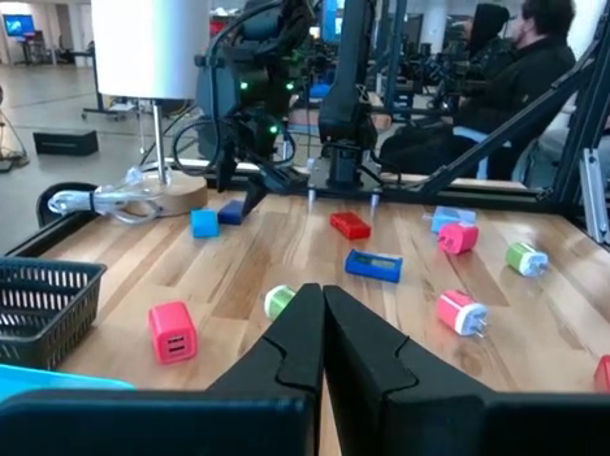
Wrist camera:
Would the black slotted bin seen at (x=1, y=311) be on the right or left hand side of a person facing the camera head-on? Right
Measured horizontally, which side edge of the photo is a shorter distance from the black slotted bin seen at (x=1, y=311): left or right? Left
